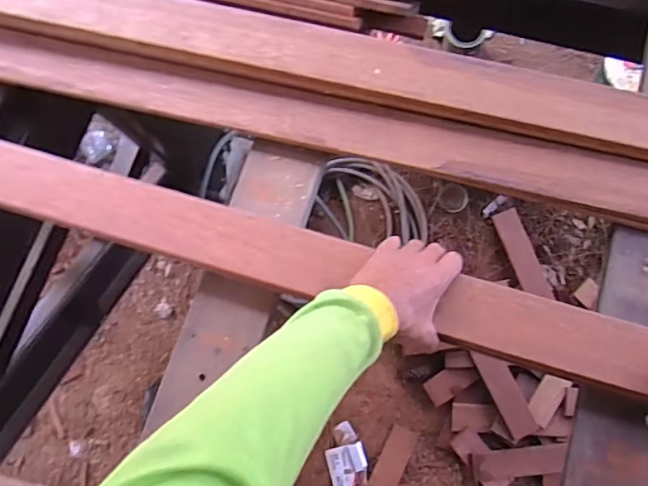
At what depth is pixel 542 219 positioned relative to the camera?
1.290 m

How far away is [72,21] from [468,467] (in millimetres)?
1117

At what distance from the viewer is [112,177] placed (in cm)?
60.3

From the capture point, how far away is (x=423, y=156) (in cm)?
57.2

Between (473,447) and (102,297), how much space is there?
89.4 cm

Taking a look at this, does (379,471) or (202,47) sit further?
(379,471)

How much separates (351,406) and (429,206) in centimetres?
56.1

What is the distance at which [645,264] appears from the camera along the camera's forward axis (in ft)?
1.690

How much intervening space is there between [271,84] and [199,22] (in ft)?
0.347

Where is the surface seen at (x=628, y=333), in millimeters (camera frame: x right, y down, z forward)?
(303, 90, 459)

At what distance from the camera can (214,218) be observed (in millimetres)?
573

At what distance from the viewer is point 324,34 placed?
594mm

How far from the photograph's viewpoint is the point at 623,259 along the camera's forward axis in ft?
1.725

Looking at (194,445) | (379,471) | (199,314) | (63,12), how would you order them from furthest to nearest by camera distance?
1. (379,471)
2. (63,12)
3. (199,314)
4. (194,445)

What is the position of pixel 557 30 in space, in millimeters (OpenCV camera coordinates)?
(587, -534, 1212)

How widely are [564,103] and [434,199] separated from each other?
2.709 ft

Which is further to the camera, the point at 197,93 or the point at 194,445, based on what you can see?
the point at 197,93

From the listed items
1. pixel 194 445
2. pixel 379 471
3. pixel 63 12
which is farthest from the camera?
pixel 379 471

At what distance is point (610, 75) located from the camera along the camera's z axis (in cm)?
117.0

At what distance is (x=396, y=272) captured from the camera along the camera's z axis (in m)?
0.477

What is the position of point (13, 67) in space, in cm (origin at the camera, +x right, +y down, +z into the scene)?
(-37.0, -21.3, 70.5)

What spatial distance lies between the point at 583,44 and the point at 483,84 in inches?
33.23
